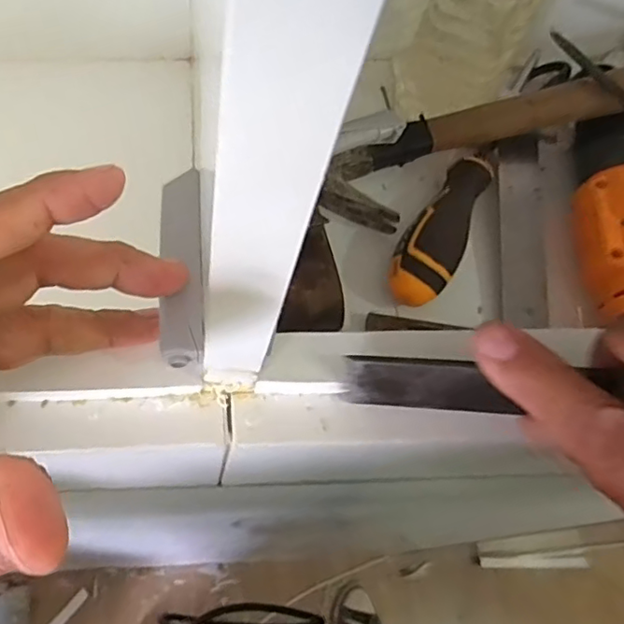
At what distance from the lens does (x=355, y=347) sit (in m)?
0.238

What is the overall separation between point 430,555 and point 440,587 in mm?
69

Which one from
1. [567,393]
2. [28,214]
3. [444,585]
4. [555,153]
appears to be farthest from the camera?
[444,585]

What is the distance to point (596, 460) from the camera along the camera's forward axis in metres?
0.200

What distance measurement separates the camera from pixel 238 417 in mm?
233

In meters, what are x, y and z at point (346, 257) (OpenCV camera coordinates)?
(0.018, -0.035, 0.368)

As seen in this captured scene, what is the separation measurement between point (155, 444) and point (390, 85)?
31.9 cm

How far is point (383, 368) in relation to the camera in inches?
8.85

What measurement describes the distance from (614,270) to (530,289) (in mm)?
43

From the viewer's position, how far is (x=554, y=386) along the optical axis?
8.09 inches

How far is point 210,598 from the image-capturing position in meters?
1.384

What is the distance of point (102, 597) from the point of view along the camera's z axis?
4.318 ft

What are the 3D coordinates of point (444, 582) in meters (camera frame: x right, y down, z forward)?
(0.280, 0.604, 1.462)

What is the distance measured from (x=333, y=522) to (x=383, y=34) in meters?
1.171

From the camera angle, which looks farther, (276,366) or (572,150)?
(572,150)

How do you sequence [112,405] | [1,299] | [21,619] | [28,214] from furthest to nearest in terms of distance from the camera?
[21,619], [112,405], [1,299], [28,214]

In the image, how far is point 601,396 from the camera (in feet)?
0.664

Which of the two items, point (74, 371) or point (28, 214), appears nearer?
point (28, 214)

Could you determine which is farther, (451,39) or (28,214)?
(451,39)

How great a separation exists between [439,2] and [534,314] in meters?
0.189

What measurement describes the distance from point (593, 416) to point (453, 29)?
248 mm

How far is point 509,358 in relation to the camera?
0.698ft

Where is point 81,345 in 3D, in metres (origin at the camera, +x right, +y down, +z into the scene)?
(-0.083, 0.012, 0.201)
